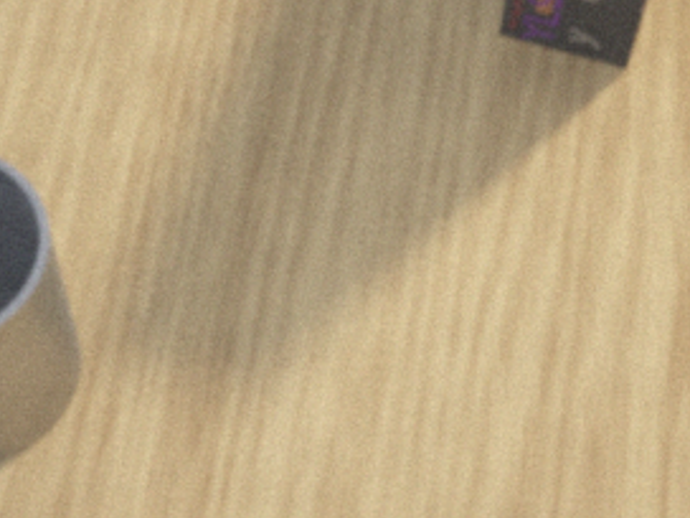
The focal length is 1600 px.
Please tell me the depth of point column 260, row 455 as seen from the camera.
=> It's 57.5 centimeters away.
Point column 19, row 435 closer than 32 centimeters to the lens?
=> no
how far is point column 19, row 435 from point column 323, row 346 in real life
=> The distance is about 11.6 centimeters.
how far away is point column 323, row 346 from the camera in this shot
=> About 59.9 centimeters.
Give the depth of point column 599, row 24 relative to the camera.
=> Roughly 65.2 centimeters.
